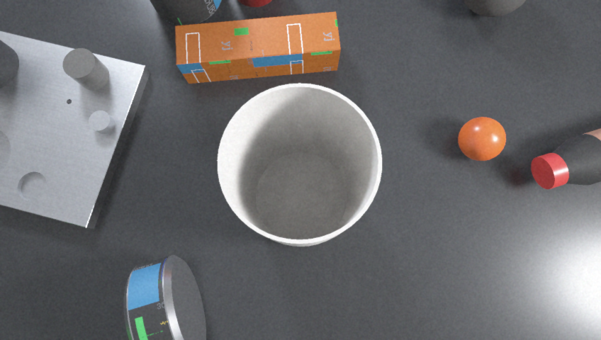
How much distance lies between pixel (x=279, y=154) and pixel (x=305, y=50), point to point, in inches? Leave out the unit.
3.8

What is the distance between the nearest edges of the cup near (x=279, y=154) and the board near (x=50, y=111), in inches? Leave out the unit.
5.3

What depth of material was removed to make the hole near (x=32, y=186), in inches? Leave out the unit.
0.2

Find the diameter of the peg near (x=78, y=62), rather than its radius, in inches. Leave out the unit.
1.1

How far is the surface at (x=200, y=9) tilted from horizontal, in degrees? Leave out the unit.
90

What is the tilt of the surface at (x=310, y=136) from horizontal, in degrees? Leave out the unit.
88

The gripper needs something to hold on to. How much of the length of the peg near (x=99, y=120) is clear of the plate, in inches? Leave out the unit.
0.4

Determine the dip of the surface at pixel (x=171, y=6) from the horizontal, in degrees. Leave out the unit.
90

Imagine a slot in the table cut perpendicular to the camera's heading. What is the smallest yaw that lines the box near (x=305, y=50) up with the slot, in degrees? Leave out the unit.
5

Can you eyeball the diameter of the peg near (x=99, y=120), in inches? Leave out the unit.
0.8

